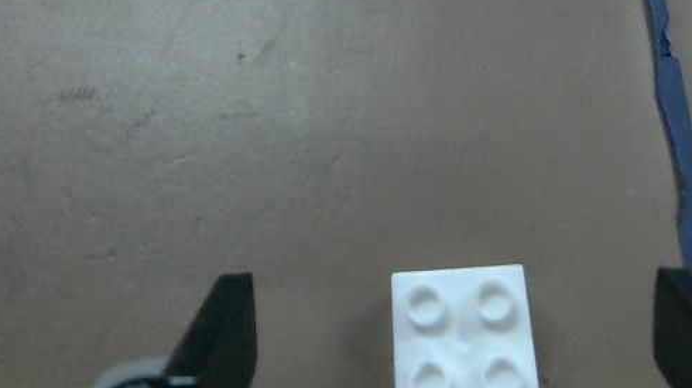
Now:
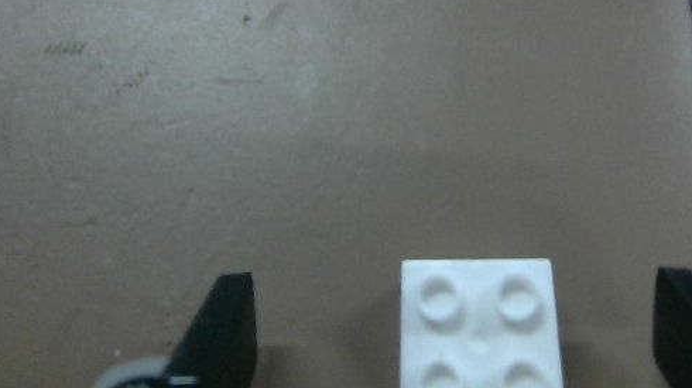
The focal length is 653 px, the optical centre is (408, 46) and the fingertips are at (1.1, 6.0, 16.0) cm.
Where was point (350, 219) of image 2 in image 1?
[345, 236]
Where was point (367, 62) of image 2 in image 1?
[353, 90]
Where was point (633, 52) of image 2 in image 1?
[595, 66]
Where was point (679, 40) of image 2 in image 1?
[637, 52]
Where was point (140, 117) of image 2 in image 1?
[150, 154]
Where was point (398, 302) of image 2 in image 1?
[390, 310]
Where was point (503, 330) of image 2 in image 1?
[483, 330]
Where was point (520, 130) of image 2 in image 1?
[494, 145]
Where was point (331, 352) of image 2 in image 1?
[332, 356]
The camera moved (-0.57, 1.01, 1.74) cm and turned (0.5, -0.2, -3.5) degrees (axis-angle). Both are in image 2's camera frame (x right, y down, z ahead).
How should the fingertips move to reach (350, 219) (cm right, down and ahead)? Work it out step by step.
Match in image 1: (345, 236)
Lens distortion: small
Without the rotation = (345, 236) rotated by (-0.5, 0.2, 3.5) degrees = (335, 238)
Disparity in y = 238 - 219 = 19 px
Pixels from centre = 238 - 46 = 192 px
Depth = (focal length * move down - pixels from centre * move ahead) / disparity = (653 * 1.01 - 192 * 1.74) / 19 = (659.53 - 334.08) / 19 = 325.45 / 19 = 17.1 cm
Right of the camera = (x - centre x) * depth / focal length = (350 - 408) * 17.1 / 653 = -1.5 cm
Down from the camera = (y - centre y) * depth / focal length = (219 - 46) * 17.1 / 653 = 4.5 cm
From the fingertips = (right, down, depth) - fingertips = (-1.5, 4.5, 17.1) - (1.1, 6.0, 16.0) = (-2.6, -1.5, 1.1) cm
If I closed now, would that point be between the fingertips? maybe
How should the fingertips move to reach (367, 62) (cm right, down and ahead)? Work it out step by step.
Match in image 1: (353, 90)
Lens distortion: small
Without the rotation = (353, 90) rotated by (-0.5, 0.2, 3.5) degrees = (353, 92)
Disparity in y = 92 - 62 = 30 px
Pixels from centre = 92 - 46 = 46 px
Depth = (focal length * move down - pixels from centre * move ahead) / disparity = (653 * 1.01 - 46 * 1.74) / 30 = (659.53 - 80.04) / 30 = 579.49 / 30 = 19.3 cm
Right of the camera = (x - centre x) * depth / focal length = (367 - 408) * 19.3 / 653 = -1.2 cm
Down from the camera = (y - centre y) * depth / focal length = (62 - 46) * 19.3 / 653 = 0.5 cm
From the fingertips = (right, down, depth) - fingertips = (-1.2, 0.5, 19.3) - (1.1, 6.0, 16.0) = (-2.3, -5.5, 3.3) cm
If I closed now, would that point be between the fingertips? no
